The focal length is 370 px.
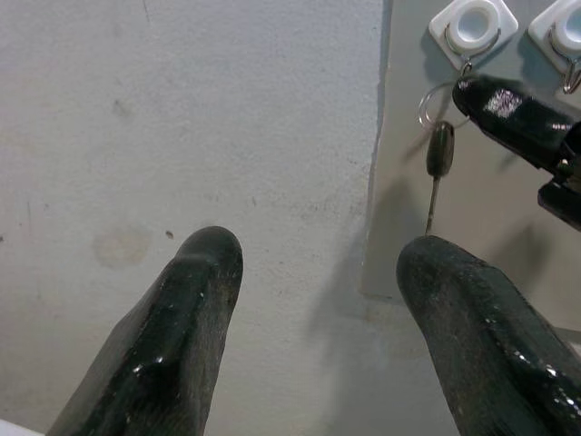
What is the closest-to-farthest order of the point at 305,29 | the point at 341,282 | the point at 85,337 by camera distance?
the point at 305,29, the point at 341,282, the point at 85,337

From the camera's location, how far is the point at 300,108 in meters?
0.285

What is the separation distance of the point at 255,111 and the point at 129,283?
223 millimetres

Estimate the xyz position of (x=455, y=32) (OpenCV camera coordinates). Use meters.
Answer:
(0.102, -0.117, 0.232)

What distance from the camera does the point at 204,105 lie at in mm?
307

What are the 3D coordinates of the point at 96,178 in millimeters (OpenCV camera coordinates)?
(-193, -38, 358)

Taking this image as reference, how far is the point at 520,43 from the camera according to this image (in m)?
0.228

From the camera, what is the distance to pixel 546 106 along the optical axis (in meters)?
0.147

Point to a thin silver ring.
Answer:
(421, 108)

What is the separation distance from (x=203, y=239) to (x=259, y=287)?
0.248 meters

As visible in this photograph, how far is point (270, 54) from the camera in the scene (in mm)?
282

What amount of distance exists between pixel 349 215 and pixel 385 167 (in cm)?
4.7

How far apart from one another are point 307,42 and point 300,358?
269 mm

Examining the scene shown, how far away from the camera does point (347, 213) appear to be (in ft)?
0.967

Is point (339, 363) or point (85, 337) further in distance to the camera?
point (85, 337)

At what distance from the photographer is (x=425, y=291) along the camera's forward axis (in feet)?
0.292

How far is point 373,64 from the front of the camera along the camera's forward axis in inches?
10.28

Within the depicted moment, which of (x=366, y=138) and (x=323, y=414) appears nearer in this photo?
(x=366, y=138)
